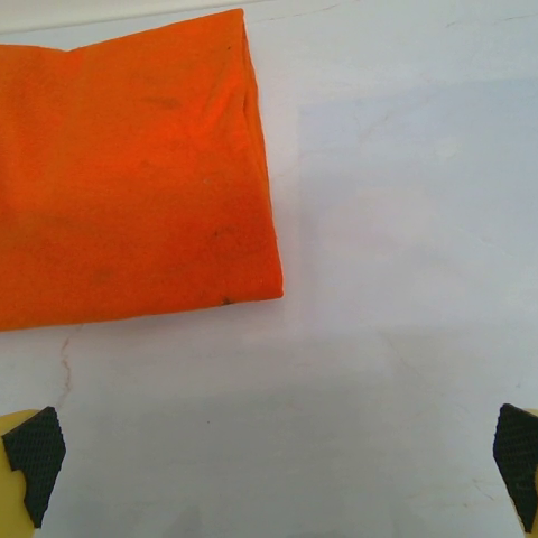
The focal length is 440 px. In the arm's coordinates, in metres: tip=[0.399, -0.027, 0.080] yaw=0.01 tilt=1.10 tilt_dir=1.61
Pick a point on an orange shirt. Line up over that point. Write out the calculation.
Orange shirt: pixel (77, 168)
Where the gripper would land: (286, 491)
Offset right in the image: about -0.100 m
Offset up in the image: about 0.142 m
Image right, in the arm's axes = (cos(yaw), sin(yaw)) = (cos(0.01), sin(0.01)) = (1.000, 0.010)
Image up, in the arm's axes = (-sin(yaw), cos(yaw)) = (-0.010, 1.000)
Move = offset right * image right + offset up * image up = -0.100 * (1.000, 0.010) + 0.142 * (-0.010, 1.000) = (-0.101, 0.141) m
Target = tip + move = (0.399, -0.027) + (-0.101, 0.141) = (0.298, 0.114) m
Length of the move = sqrt((-0.101)^2 + 0.141^2) = 0.173 m
Lined up already (within 0.02 m)? 0.173 >= 0.02, so no
